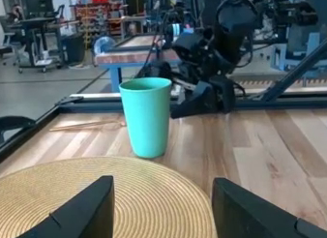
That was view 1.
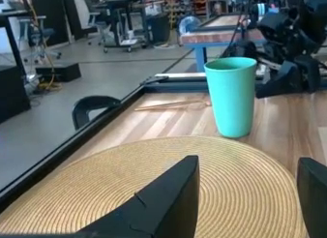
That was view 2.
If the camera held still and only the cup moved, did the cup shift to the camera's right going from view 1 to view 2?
yes
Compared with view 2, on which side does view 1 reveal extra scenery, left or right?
right
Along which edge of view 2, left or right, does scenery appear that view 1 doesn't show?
left
